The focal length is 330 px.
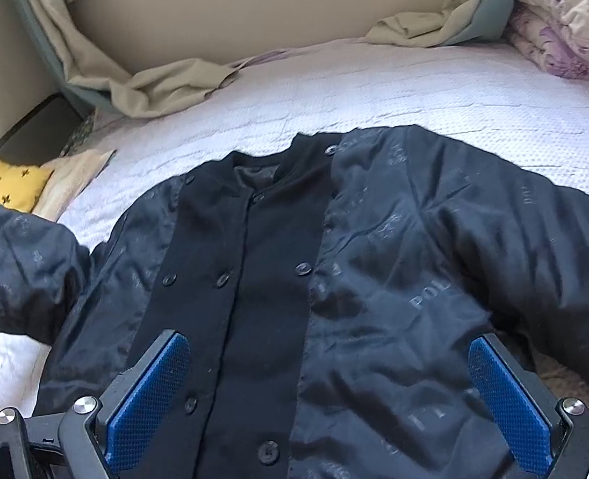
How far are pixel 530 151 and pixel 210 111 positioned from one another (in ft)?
2.002

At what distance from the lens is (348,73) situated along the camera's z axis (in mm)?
603

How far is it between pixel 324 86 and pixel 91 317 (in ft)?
1.789

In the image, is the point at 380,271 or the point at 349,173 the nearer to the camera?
the point at 380,271

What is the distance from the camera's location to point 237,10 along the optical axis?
0.755m

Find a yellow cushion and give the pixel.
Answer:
[2, 185]

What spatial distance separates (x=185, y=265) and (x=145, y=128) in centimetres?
58.9

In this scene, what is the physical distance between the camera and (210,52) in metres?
0.857

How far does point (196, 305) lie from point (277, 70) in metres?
0.645

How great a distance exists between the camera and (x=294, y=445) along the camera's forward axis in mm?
175

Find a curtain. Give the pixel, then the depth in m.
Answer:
(158,83), 0.826 m

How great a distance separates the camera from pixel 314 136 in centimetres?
40.4

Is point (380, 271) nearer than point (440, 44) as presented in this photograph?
Yes

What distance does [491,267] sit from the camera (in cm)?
16.6

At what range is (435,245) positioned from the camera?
8.52 inches

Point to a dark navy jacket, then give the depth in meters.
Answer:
[358, 292], 0.233 meters

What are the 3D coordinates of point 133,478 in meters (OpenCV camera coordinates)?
(-0.133, 0.186, 0.188)

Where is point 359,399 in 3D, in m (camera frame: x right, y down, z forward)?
(0.036, 0.093, 0.175)

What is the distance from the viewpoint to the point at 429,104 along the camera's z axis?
0.424 meters

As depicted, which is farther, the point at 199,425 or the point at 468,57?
the point at 468,57

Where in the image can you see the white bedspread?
[438,88]
